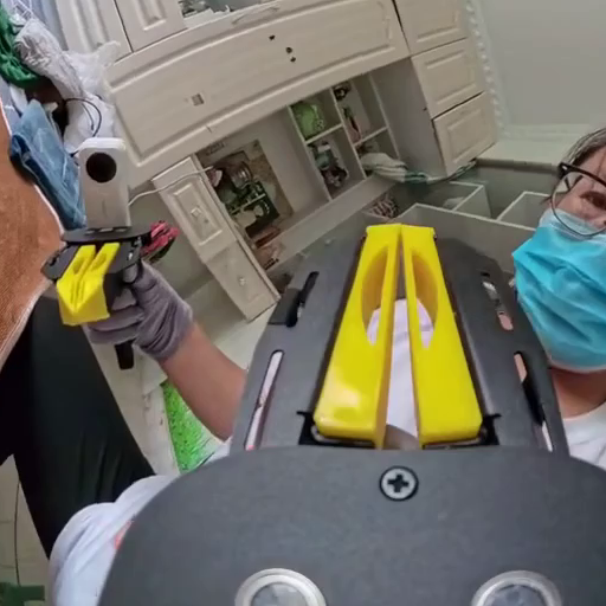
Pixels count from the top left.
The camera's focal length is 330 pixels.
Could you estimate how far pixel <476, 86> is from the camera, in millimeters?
2343
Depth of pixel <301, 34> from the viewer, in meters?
1.665
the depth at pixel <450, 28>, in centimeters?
198.7
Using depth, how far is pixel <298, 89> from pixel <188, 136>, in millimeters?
760
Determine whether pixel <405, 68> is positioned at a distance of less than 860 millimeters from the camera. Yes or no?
no
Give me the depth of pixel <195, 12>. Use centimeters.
150.9
